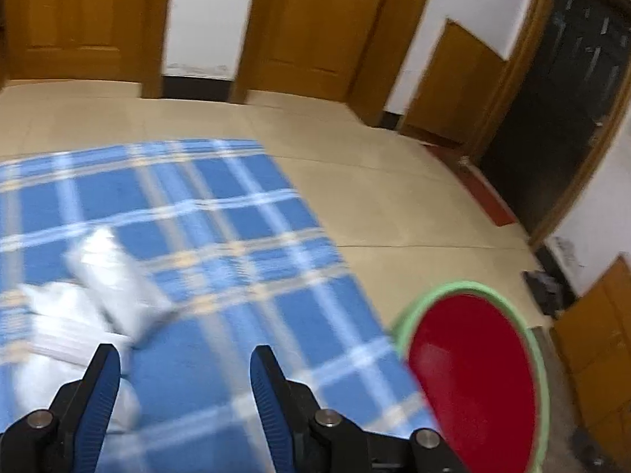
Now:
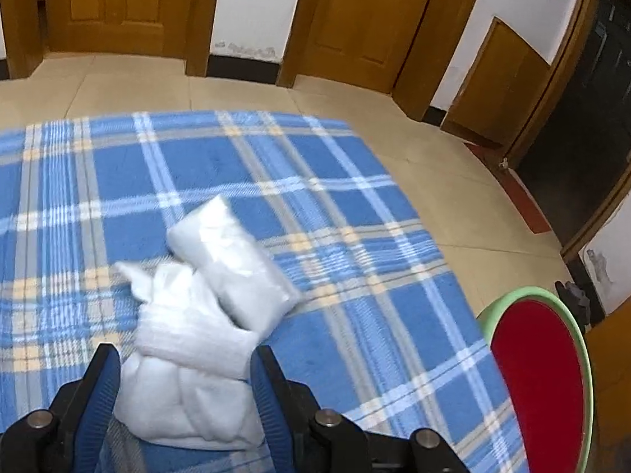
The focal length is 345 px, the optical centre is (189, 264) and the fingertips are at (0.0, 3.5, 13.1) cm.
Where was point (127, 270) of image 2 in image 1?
[29, 290]
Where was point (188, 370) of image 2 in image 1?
[62, 362]
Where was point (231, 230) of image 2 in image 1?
[113, 254]
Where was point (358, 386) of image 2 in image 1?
[233, 384]
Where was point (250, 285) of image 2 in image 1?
[121, 298]
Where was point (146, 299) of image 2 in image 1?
[40, 312]
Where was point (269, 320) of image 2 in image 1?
[139, 326]
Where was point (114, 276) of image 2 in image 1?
[25, 296]
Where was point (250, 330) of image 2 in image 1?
[124, 334]
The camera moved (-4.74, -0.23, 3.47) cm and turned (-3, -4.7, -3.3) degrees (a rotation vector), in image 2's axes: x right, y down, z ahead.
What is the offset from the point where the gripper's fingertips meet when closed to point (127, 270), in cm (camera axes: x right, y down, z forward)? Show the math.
In image 1: (29, 290)
Lens distortion: too large to triangulate
Depth ~ 14.6 cm
Right of the camera = (x - centre x) * depth / focal length = (127 - 189) * 14.6 / 345 = -2.6 cm
Down from the camera = (y - centre y) * depth / focal length = (270 - 264) * 14.6 / 345 = 0.3 cm
Offset = (right, down, depth) - fingertips = (-2.6, 0.3, 14.6) - (0.0, 3.5, 13.1) = (-2.6, -3.2, 1.5) cm
Between the fingers? no
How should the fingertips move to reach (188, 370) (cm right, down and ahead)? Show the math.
In image 1: (62, 362)
Lens distortion: too large to triangulate
Depth ~ 11.9 cm
Right of the camera = (x - centre x) * depth / focal length = (188 - 189) * 11.9 / 345 = 0.0 cm
Down from the camera = (y - centre y) * depth / focal length = (370 - 264) * 11.9 / 345 = 3.7 cm
Offset = (right, down, depth) - fingertips = (0.0, 3.7, 11.9) - (0.0, 3.5, 13.1) = (0.0, 0.2, -1.2) cm
Between the fingers? yes
